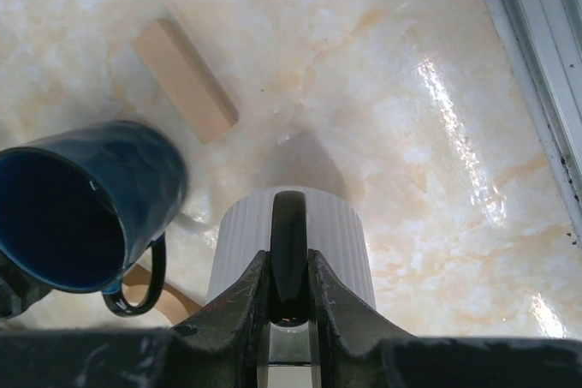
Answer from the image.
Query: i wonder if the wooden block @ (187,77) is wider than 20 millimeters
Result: yes
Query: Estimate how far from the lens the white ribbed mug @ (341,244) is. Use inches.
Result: The depth is 7.0 inches.
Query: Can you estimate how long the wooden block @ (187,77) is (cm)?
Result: I make the wooden block @ (187,77) about 7.5 centimeters.
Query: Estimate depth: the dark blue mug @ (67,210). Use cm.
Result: 24.8 centimeters.
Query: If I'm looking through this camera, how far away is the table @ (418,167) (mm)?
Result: About 239 millimeters from the camera.
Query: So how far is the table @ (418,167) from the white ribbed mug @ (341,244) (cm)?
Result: Estimated: 9.3 centimeters.
